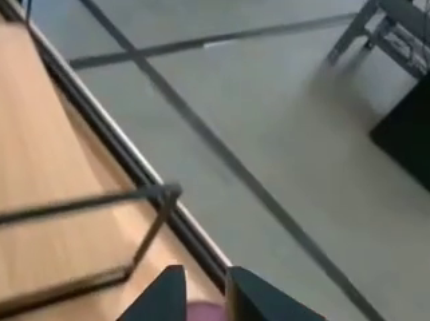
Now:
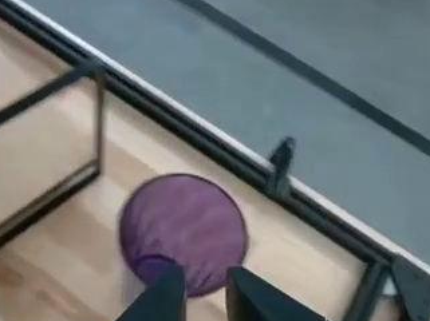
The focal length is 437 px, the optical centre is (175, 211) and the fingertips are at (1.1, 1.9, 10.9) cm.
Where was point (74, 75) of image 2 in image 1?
[138, 194]
